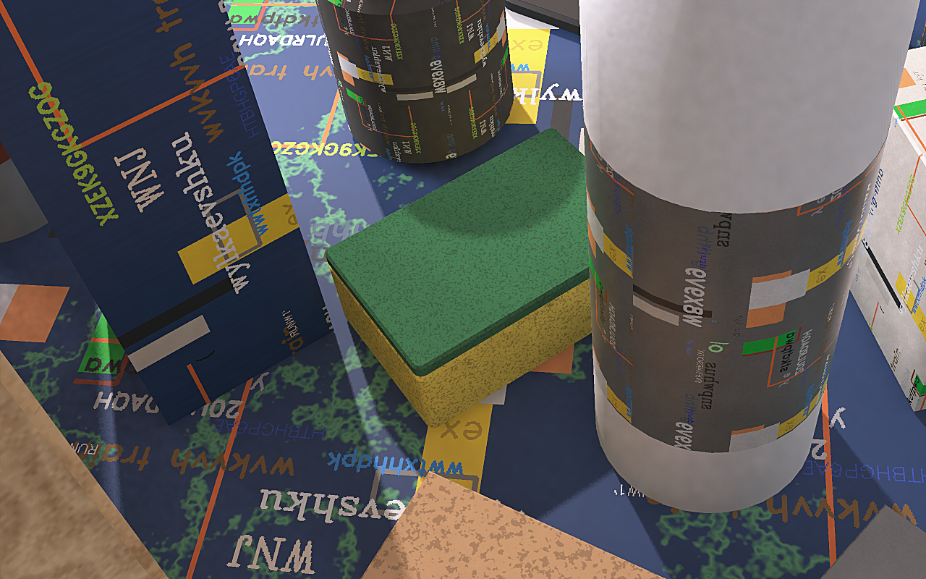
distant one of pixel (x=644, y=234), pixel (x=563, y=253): pixel (x=563, y=253)
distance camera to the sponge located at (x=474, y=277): 40.6 cm
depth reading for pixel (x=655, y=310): 30.7 cm
